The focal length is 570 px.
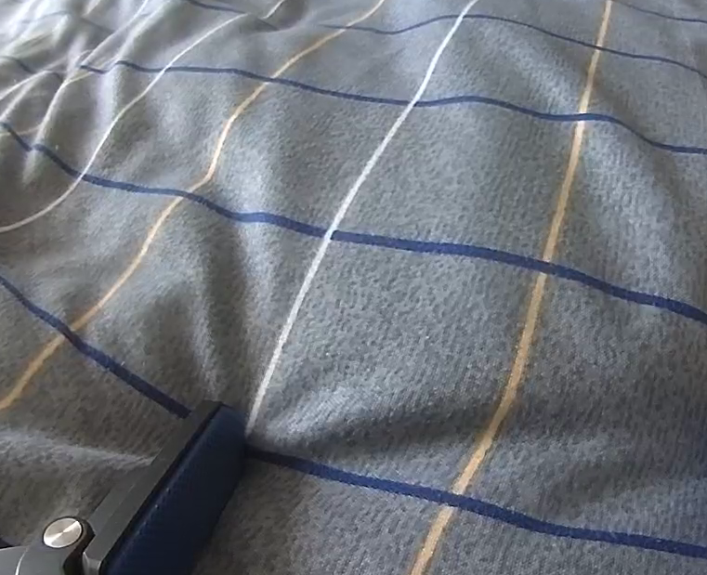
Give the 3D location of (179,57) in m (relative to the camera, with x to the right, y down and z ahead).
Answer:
(-0.068, -0.083, 0.196)

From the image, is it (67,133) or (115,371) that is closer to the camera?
(115,371)

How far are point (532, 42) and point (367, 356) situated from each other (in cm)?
12.4

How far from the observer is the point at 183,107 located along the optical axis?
174 millimetres

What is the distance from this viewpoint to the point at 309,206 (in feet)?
0.426

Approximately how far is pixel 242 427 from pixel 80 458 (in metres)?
0.032

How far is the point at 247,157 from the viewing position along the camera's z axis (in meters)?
0.149

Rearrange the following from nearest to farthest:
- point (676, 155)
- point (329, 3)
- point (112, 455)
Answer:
point (112, 455) < point (676, 155) < point (329, 3)

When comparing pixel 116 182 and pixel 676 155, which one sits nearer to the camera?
pixel 676 155

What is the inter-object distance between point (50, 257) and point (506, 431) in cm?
11.6

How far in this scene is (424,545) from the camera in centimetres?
7.2

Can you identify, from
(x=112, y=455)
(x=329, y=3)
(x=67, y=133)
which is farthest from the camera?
(x=329, y=3)

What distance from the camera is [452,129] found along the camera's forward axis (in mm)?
140

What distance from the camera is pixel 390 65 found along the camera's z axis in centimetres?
17.1

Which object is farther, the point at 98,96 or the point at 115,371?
the point at 98,96

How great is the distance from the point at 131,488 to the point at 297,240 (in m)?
0.064

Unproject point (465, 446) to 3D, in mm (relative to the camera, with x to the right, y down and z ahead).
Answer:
(16, 24, 82)

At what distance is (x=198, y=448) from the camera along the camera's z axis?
3.28 inches

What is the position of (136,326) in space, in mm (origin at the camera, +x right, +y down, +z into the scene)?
(-46, 8, 113)

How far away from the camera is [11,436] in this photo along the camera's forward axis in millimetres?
93

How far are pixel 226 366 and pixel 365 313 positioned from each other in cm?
2.7

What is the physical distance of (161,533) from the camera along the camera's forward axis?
0.242ft

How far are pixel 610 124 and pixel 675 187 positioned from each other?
2.7 cm
